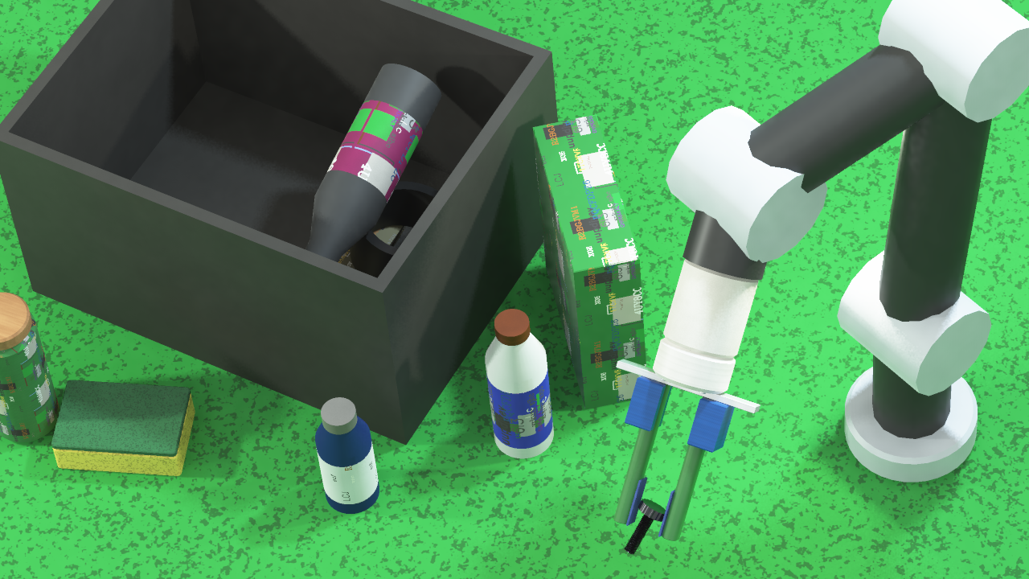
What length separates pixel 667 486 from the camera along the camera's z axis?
3145mm

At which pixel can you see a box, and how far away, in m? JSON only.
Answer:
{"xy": [590, 258], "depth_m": 3.054}

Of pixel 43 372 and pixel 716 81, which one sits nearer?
pixel 43 372

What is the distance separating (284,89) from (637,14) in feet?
1.169

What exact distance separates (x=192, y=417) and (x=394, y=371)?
220 millimetres

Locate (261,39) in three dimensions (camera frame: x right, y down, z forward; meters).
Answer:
(-0.237, -0.235, 3.368)

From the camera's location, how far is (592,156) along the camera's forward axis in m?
3.124

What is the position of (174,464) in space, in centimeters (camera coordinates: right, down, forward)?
(-30.0, 15.4, 317.1)

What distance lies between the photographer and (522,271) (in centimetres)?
330.2

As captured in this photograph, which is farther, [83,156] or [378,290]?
[83,156]

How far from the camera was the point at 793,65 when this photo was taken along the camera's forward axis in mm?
3437

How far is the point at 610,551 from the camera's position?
3.107 m

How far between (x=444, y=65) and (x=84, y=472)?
489 millimetres

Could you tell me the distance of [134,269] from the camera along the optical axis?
10.507 ft

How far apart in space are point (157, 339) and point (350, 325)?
0.877 ft

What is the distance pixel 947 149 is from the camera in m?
2.844

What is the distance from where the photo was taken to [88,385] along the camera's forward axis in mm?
3210
